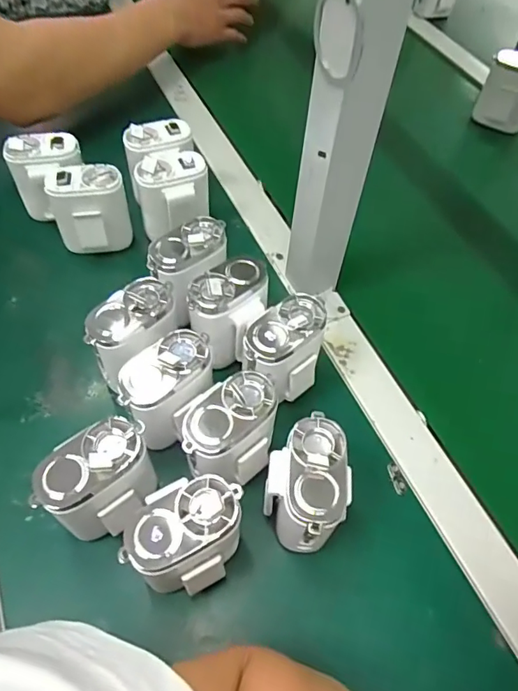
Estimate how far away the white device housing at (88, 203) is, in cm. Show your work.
Edge pixels: (88, 164), (88, 254)
Physical size ≈ 8.6 cm
Size in the image = 254 - 164 = 90 px
Focal length ≈ 500 px
Distance = focal length · physical size / size in the image = 500 · 8.6 / 90 = 47.8 cm
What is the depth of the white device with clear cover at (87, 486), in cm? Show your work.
Edge pixels: (47, 511), (142, 424)
Physical size ≈ 8.6 cm
Size in the image = √((142 - 47)² + (511 - 424)²) = 129 px
Distance = focal length · physical size / size in the image = 500 · 8.6 / 129 = 33.3 cm
